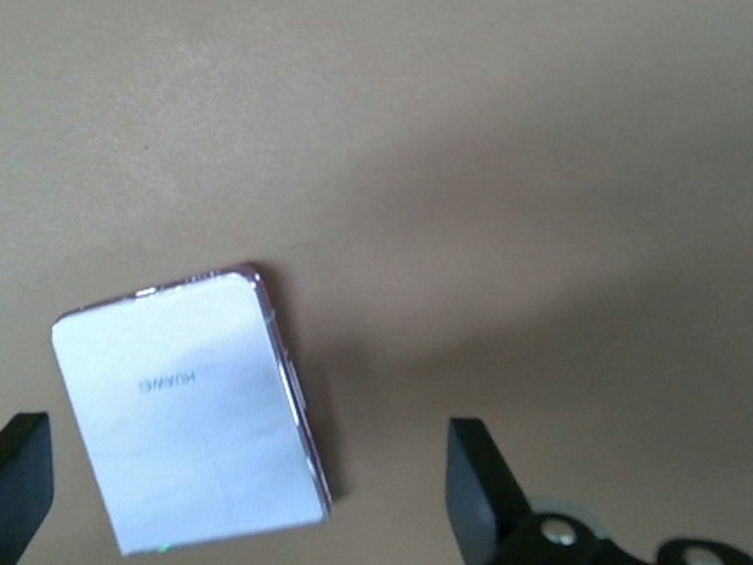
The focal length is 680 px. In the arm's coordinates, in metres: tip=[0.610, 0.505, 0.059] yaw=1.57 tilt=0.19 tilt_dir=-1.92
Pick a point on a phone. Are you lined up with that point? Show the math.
Phone: at (182, 386)
Spot straight below the gripper: (294, 368)
Error right in the picture ≈ -0.037 m
Error up in the picture ≈ -0.006 m
Picture right, in the arm's axes = (cos(yaw), sin(yaw)) = (cos(1.57), sin(1.57)) = (0.001, 1.000)
Picture up, in the arm's axes = (-sin(yaw), cos(yaw)) = (-1.000, 0.001)
Move = error right × picture right + error up × picture up = -0.037 × (0.001, 1.000) + (-0.006) × (-1.000, 0.001) = (0.006, -0.037) m
Goal = tip + move = (0.610, 0.505) + (0.006, -0.037) = (0.616, 0.468) m
Distance to move = √(0.006² + (-0.037)²) = 0.037 m
Lined up (within 0.02 m)? 0.037 ≥ 0.02, so no
